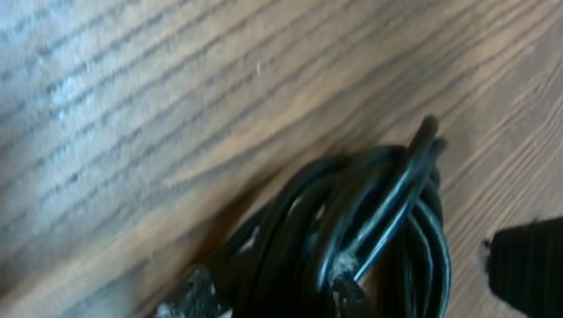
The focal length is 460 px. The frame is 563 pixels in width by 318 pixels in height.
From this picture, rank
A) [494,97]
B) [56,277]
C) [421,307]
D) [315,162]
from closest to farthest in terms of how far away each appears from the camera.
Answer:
[56,277] < [315,162] < [421,307] < [494,97]

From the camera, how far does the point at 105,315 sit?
0.381 feet

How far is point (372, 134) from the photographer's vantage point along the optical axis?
170mm

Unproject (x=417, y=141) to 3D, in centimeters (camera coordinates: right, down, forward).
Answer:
(4.8, -0.7, 16.4)

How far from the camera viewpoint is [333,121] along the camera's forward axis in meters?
0.158

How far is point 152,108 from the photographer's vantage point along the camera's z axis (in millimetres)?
121

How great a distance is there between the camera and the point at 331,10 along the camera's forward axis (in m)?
0.156

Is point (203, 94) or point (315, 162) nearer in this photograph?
point (203, 94)

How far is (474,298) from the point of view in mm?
212

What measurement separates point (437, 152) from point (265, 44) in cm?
8.1

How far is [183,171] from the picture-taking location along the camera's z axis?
0.415 ft

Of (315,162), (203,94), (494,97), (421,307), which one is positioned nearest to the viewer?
(203,94)

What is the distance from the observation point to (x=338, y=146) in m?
0.160

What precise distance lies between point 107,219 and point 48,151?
0.86 inches

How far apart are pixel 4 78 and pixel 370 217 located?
0.105 metres

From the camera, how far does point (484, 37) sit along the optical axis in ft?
0.695

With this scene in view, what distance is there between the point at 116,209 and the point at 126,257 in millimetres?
13

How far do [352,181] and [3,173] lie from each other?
9.4 centimetres

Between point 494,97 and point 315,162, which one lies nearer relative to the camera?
point 315,162

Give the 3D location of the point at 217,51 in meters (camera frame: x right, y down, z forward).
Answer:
(-0.018, -0.031, 0.131)

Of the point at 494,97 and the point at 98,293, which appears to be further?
the point at 494,97

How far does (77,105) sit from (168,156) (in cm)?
2.7

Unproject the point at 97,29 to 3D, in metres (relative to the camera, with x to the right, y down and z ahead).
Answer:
(-0.046, -0.032, 0.111)
